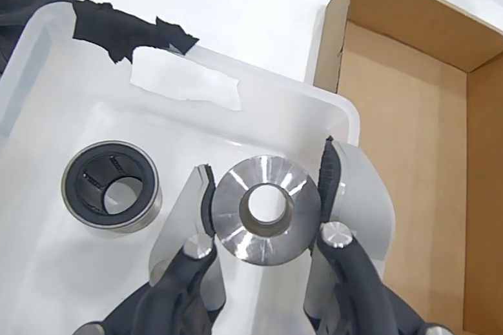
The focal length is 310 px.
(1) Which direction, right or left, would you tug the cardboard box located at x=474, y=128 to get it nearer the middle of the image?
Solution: left
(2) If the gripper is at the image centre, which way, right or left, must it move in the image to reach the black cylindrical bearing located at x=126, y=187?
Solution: left
